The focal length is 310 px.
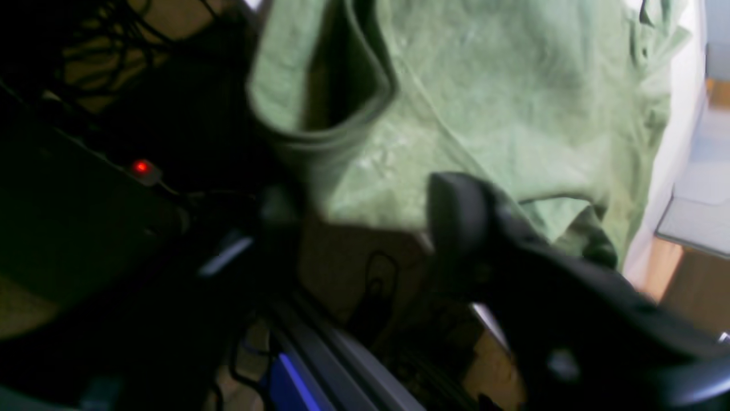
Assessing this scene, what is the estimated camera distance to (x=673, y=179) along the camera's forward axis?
619 mm

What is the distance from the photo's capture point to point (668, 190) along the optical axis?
0.627m

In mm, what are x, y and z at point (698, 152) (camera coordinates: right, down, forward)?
(718, -123, 667)

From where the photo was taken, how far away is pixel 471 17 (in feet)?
0.535

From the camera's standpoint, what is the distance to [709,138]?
66.5 centimetres

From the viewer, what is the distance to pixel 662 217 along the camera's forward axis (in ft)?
2.163

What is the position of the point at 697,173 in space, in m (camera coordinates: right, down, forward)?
(0.705, -0.077, 0.656)

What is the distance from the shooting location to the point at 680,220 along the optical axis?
25.54 inches

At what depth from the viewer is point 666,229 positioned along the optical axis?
2.162 ft

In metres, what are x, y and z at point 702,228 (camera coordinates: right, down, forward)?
(0.678, 0.041, 0.622)

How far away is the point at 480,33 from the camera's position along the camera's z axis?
16.8 centimetres

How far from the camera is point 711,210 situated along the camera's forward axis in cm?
62.2

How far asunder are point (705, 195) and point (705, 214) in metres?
0.044
